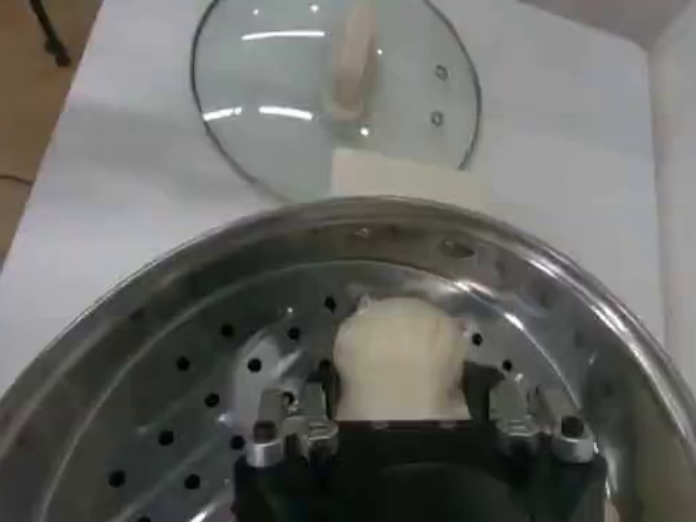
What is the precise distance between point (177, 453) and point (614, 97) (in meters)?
0.566

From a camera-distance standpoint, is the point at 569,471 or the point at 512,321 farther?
the point at 512,321

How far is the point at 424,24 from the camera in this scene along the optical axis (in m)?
0.487

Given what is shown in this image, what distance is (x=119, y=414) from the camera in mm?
212

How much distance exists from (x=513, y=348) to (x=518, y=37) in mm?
420

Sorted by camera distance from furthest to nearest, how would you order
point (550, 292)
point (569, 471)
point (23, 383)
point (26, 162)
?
point (26, 162) > point (550, 292) > point (23, 383) > point (569, 471)

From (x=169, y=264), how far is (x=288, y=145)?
291 millimetres

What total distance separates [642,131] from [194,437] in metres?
0.558

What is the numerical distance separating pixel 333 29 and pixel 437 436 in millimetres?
456

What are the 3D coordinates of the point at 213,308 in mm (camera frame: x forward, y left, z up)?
(227, 64, -23)

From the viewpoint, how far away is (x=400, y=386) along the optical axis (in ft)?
0.577

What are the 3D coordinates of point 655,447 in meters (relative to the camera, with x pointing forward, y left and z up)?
(0.195, -0.138, -0.083)

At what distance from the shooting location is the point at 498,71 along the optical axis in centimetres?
49.5

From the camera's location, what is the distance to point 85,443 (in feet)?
0.666

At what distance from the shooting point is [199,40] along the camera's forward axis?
453 mm

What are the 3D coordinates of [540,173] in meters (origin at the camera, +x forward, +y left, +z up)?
(0.469, -0.201, 0.091)

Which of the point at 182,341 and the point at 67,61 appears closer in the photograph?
the point at 182,341

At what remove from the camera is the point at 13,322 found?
0.357 metres

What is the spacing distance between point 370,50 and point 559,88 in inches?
9.51

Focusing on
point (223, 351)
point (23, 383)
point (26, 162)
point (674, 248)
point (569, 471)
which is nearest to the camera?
point (569, 471)

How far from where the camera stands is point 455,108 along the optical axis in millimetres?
456

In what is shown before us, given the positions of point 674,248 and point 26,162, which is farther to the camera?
point 26,162

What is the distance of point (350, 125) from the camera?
17.39 inches
